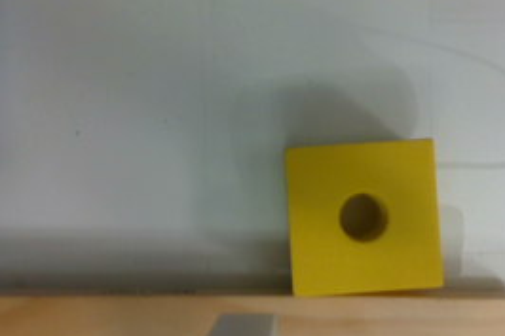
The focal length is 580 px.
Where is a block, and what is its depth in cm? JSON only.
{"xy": [363, 211], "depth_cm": 21.5}
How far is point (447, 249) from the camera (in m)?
0.225
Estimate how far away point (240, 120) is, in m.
0.221
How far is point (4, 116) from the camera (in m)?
0.216
